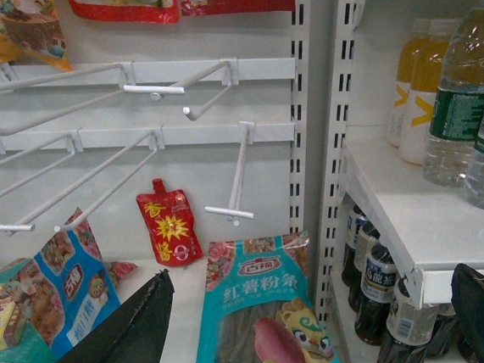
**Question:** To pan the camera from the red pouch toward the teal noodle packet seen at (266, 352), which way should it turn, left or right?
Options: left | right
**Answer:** right

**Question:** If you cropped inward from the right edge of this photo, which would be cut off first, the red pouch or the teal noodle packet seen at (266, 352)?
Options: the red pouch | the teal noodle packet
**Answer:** the teal noodle packet

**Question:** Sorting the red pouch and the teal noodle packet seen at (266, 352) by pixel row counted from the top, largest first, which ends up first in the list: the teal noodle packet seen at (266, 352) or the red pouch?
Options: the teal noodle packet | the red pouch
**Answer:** the teal noodle packet

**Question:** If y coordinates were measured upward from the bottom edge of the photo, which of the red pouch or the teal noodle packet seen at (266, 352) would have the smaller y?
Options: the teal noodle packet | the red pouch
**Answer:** the teal noodle packet

